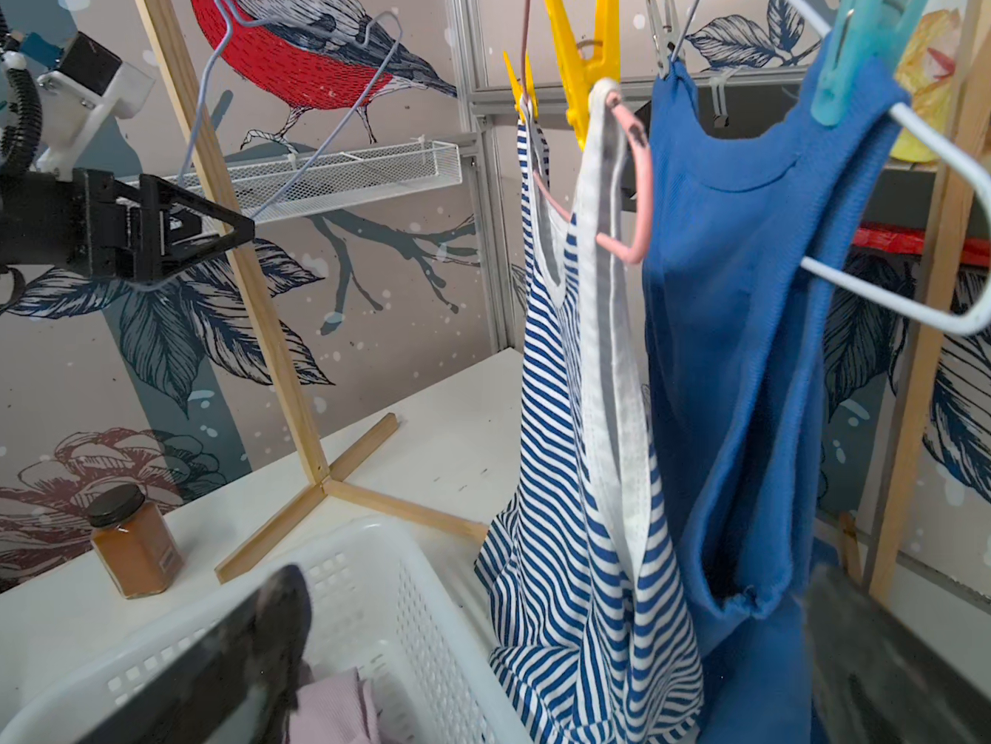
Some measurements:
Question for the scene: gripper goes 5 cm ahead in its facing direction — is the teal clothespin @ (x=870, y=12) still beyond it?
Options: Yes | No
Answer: Yes
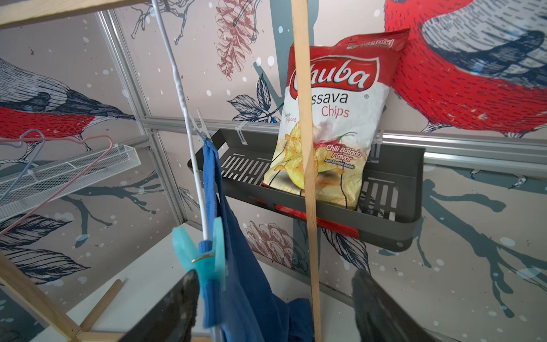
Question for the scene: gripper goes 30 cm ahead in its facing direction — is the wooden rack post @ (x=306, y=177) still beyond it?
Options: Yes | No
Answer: No
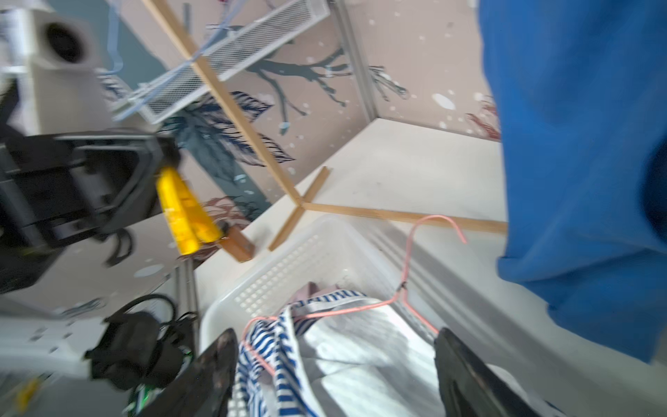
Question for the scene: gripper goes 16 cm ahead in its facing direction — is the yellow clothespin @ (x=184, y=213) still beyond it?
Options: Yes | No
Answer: No
